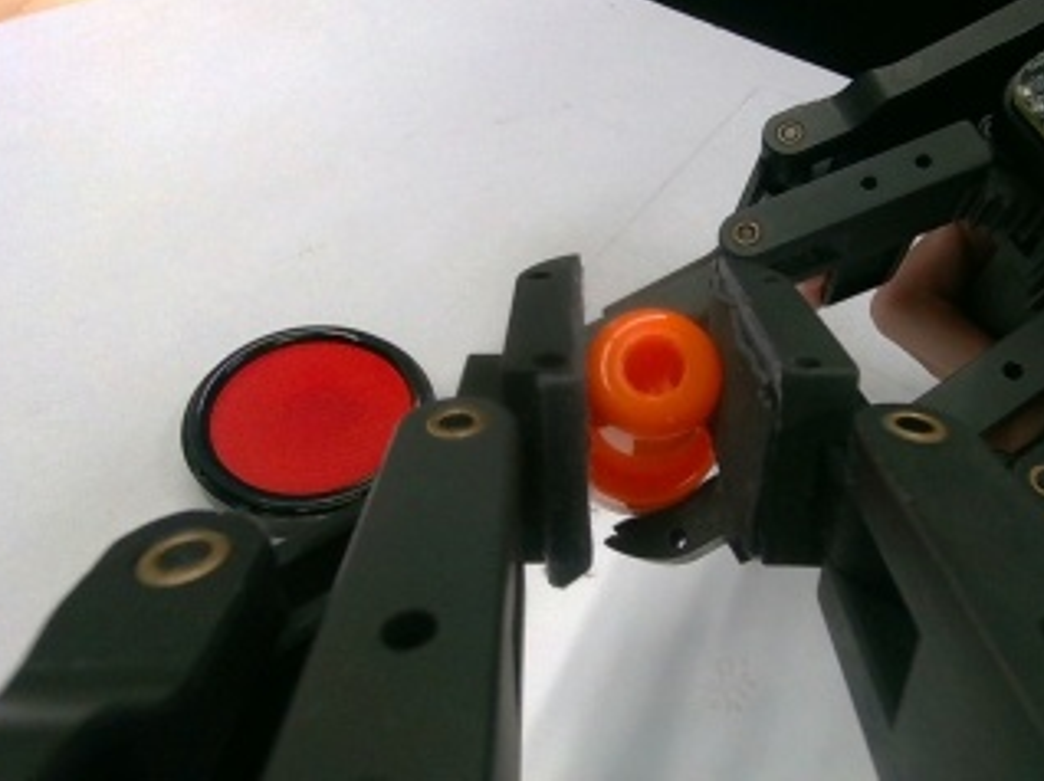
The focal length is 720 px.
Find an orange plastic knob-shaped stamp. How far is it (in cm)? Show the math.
Pixel: (651, 356)
Edges: (654, 310), (654, 506)
Size in the image = 506 - 310 = 196 px
Real size ≈ 2.9 cm
Distance from the camera = focal length · real size / size in the image = 720 · 2.9 / 196 = 10.7 cm
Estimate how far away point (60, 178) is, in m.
0.263
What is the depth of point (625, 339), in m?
0.103
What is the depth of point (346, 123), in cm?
31.9
